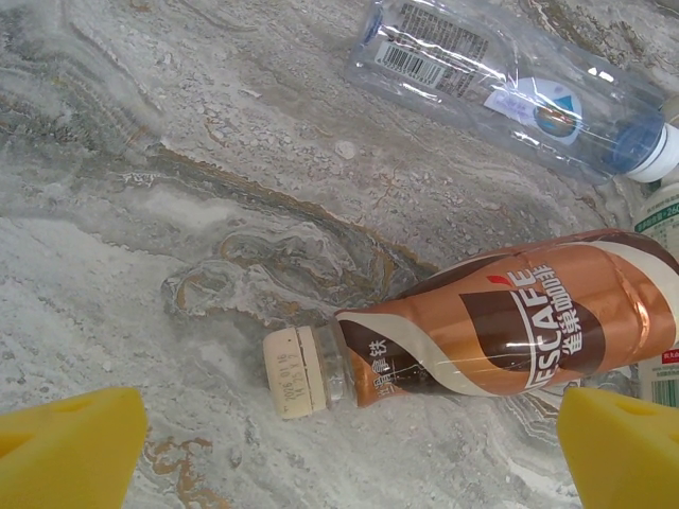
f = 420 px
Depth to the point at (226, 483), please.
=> 15.6 cm.
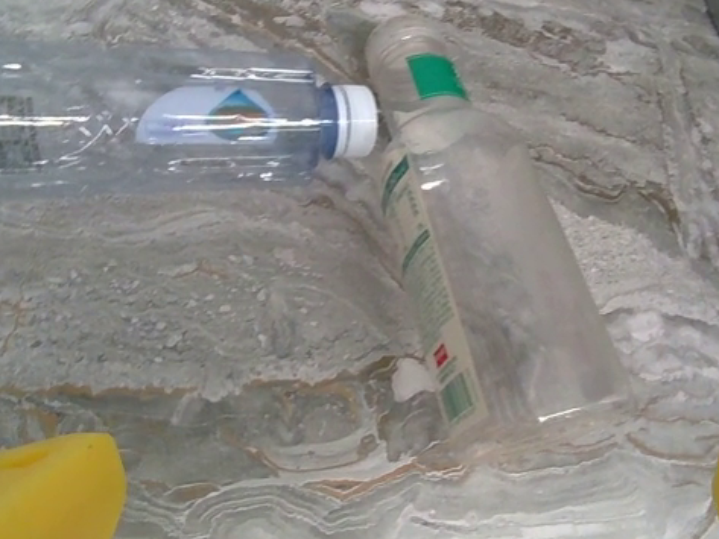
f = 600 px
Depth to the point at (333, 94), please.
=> 24.9 cm.
